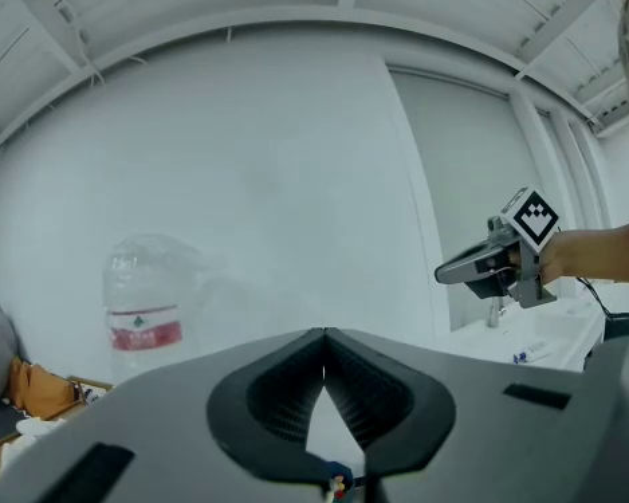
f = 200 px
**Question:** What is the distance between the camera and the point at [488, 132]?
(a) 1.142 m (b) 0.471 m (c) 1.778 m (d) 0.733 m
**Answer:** (a)

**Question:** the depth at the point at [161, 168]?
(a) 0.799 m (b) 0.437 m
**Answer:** (a)

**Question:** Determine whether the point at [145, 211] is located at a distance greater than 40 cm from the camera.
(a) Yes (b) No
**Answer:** (a)

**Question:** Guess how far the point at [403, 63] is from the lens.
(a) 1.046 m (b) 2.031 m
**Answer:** (a)

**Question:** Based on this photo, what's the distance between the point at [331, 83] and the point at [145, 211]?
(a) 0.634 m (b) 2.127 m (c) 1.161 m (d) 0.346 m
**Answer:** (c)

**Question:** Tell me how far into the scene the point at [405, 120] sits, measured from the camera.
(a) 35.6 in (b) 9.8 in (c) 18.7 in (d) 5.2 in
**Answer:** (a)

